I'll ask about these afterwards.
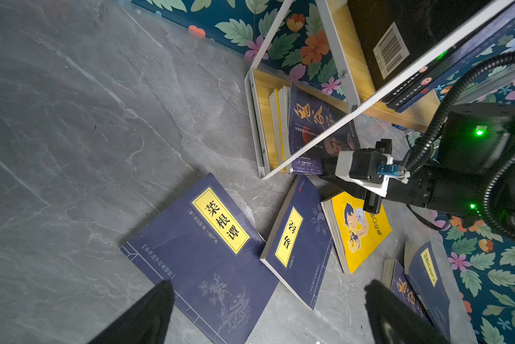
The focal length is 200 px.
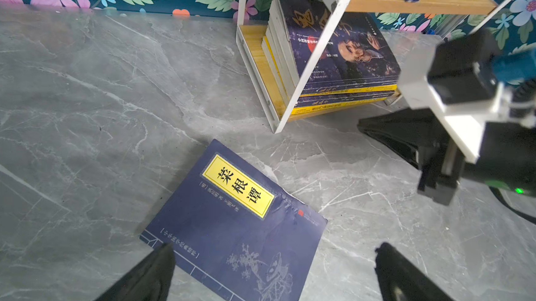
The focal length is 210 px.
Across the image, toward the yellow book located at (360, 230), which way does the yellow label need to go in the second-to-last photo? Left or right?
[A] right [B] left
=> A
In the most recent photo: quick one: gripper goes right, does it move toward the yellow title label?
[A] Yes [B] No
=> B
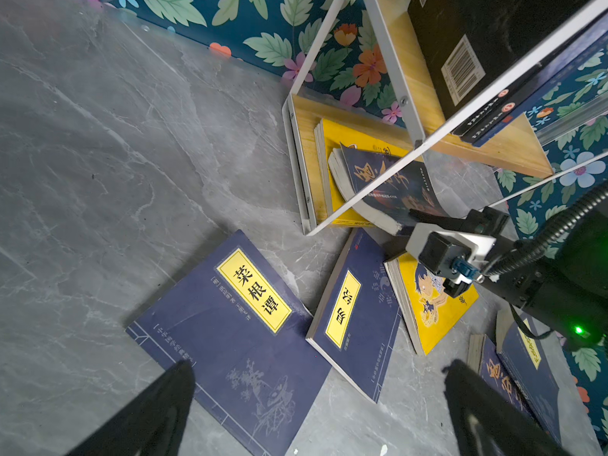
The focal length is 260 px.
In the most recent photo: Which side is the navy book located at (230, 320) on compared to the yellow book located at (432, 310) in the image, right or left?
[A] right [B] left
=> B
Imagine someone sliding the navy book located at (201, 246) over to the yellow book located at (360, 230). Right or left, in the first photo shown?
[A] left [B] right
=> B
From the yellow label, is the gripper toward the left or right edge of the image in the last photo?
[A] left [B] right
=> B
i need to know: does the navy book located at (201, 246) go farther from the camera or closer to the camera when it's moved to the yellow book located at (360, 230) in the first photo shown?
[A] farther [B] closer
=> A
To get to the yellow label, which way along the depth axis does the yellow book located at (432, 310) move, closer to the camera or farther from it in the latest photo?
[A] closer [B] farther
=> A
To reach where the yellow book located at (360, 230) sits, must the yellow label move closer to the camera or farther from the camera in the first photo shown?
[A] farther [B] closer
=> A
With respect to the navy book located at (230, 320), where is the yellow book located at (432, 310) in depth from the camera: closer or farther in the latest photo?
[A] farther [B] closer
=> A
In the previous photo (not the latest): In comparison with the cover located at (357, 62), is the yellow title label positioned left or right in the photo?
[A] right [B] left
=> B
